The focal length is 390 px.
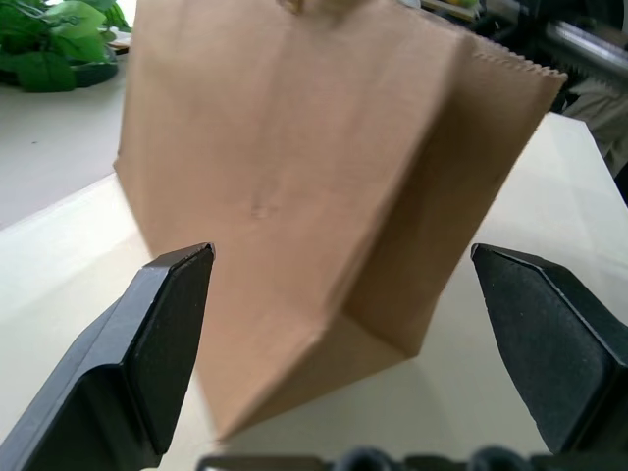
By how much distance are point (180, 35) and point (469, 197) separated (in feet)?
0.47

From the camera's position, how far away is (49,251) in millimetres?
206

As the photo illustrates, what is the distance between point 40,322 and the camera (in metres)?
0.17

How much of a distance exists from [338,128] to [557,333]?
73 mm

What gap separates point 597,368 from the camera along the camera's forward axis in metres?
0.06

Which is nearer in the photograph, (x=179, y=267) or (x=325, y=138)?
(x=179, y=267)

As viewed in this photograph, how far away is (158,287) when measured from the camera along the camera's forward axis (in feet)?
0.23

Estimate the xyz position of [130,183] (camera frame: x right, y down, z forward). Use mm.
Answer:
(-110, -34, 230)

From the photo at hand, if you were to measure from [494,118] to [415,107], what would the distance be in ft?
0.07

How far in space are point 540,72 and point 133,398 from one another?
4.28 inches

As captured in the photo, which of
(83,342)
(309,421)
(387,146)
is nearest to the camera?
(83,342)

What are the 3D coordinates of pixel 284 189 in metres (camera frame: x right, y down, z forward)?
(-0.010, -0.016, 0.128)

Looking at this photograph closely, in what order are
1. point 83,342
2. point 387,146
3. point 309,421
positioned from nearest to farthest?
point 83,342, point 387,146, point 309,421

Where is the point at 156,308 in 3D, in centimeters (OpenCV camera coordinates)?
(-2.8, 1.2, 6.7)

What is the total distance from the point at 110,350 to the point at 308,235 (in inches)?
2.75

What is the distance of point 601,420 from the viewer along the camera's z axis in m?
0.06

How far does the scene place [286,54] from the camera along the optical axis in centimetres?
12.2

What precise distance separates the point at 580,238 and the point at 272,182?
288 millimetres

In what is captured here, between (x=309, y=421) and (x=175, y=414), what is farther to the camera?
(x=309, y=421)

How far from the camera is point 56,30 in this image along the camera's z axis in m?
0.32

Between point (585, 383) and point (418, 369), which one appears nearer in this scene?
point (585, 383)

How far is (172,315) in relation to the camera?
7.3 cm

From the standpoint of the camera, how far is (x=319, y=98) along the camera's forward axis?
0.12 m
